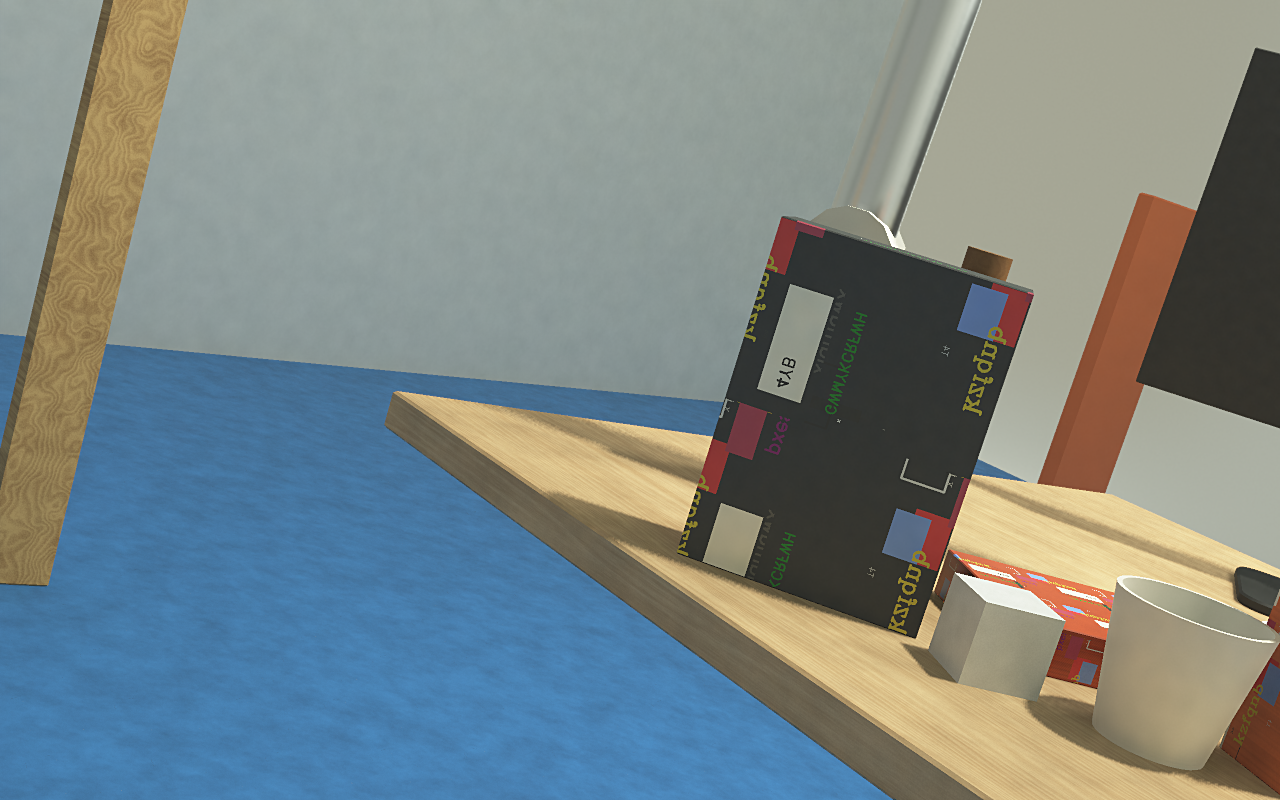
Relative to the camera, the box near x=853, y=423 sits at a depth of 0.94 meters.
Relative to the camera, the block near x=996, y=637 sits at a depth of 0.88 meters.
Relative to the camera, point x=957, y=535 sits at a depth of 1.28 meters.
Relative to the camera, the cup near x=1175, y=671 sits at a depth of 0.83 meters.
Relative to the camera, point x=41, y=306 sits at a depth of 2.32 meters.
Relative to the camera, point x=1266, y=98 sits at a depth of 1.38 meters.
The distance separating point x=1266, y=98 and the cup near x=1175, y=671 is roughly 0.74 meters.
